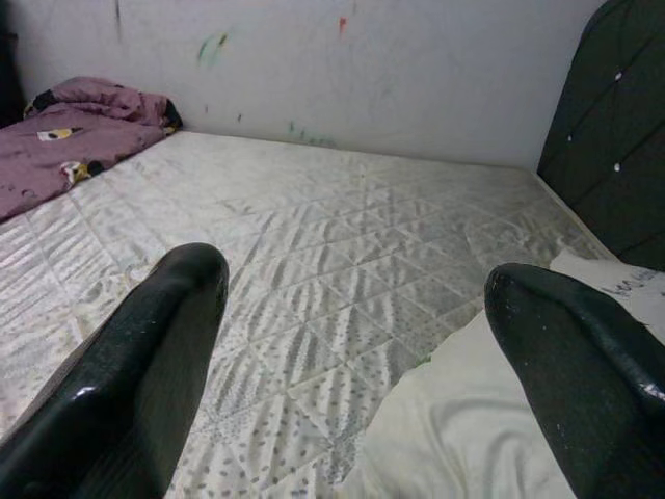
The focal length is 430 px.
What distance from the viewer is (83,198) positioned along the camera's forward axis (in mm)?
951

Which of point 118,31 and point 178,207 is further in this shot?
point 118,31

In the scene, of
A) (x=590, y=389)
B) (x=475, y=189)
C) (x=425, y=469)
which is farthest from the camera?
(x=475, y=189)

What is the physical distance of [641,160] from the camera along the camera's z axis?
34.11 inches

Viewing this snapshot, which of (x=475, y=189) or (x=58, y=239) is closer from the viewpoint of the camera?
(x=58, y=239)

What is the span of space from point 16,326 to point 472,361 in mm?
608

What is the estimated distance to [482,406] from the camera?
0.375 m

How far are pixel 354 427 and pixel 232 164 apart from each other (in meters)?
0.904

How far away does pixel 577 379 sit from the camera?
70 millimetres

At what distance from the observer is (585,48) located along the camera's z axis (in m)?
1.148

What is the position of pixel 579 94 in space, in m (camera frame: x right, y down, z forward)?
(0.665, -0.428, 1.150)

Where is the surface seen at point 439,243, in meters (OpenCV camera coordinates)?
(0.222, -0.014, 0.913)

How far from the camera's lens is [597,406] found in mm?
65

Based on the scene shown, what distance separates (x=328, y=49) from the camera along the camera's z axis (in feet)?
4.271

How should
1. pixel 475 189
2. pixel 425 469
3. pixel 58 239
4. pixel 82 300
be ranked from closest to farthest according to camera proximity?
pixel 425 469 → pixel 82 300 → pixel 58 239 → pixel 475 189

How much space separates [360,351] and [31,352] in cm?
43.7

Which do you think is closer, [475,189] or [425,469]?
[425,469]

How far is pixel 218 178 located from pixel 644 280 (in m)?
0.941

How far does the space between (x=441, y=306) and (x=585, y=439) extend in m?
0.671

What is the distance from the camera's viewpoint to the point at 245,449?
46.1 cm

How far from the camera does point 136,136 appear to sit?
126.6cm

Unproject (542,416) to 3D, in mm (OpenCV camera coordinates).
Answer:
(40, 32, 82)

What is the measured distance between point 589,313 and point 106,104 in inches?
62.91
